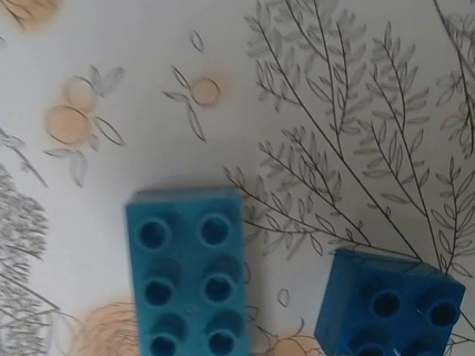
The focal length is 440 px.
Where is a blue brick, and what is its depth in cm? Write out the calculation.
Pixel: (185, 233)
Endpoints: (136, 302), (245, 295)
Span in the image = √((245 − 136)² + (302 − 295)²) = 109 px
Actual span ≈ 3.0 cm
Distance from the camera = focal length × actual span ÷ span in the image = 440 × 3.0 ÷ 109 = 12.1 cm
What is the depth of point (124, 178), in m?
0.133
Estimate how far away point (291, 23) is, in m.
0.124
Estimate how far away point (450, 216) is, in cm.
13.5
